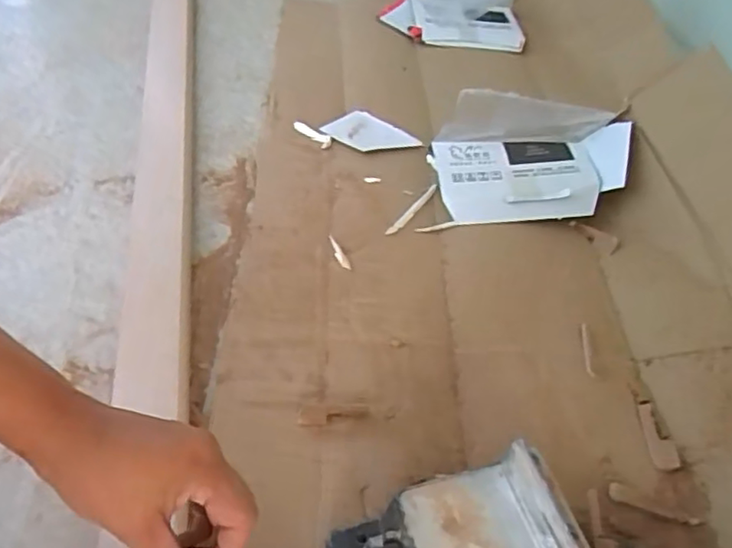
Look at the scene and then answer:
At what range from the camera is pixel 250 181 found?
80.3 cm

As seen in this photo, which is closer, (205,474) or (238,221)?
(205,474)

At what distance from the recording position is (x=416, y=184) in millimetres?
805

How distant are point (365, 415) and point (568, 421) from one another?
0.20 m

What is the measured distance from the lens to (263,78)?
0.98 meters

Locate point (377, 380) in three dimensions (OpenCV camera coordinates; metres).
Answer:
(0.012, 0.107, 0.615)

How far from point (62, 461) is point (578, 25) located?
1.07 meters

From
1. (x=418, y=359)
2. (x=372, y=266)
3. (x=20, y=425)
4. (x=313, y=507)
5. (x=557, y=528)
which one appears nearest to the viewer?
(x=20, y=425)

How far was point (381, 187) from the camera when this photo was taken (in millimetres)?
800

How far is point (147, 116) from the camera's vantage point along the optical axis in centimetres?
86.6

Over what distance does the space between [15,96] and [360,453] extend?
0.71 metres

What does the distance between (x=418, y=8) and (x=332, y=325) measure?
70.2 cm

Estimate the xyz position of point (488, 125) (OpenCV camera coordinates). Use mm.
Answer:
(160, -193, 795)

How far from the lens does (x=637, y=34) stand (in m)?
1.01

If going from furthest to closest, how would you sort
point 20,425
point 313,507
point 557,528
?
point 313,507, point 557,528, point 20,425

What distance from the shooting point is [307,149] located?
854 millimetres

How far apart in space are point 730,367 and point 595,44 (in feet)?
2.25

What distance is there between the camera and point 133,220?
740 mm

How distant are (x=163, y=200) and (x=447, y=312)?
0.38 meters

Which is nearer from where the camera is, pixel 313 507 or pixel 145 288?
pixel 313 507

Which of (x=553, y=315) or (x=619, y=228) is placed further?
(x=619, y=228)

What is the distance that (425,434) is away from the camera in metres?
0.58

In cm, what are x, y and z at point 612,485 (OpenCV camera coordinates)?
(22.7, 19.6, 56.4)
